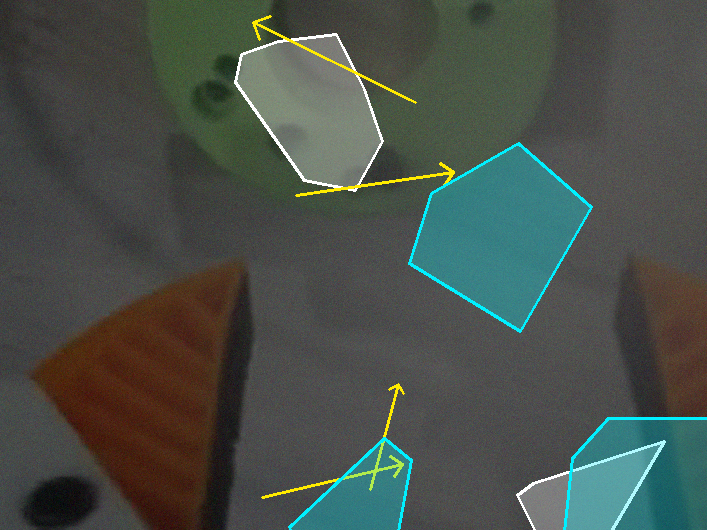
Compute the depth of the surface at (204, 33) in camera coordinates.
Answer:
~211 millimetres
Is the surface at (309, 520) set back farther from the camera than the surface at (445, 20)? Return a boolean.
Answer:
true
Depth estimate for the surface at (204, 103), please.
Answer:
~223 millimetres
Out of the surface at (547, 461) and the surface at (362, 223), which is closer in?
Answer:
the surface at (362, 223)
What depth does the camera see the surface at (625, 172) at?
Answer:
~247 millimetres
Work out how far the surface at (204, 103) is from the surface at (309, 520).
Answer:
~147 millimetres
